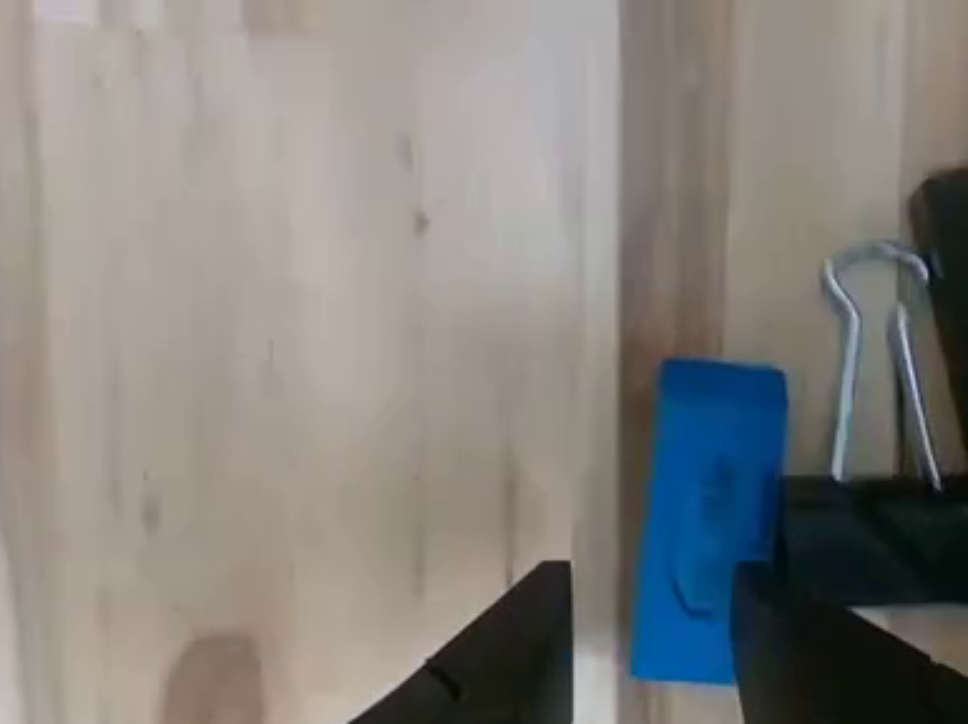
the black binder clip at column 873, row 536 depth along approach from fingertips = 1.2cm.
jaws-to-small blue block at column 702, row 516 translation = Right: 0.7cm; up: 0.4cm; forward: 1.5cm.
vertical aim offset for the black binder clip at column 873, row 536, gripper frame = Up: 0.2cm.
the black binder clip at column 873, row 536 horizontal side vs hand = Right.
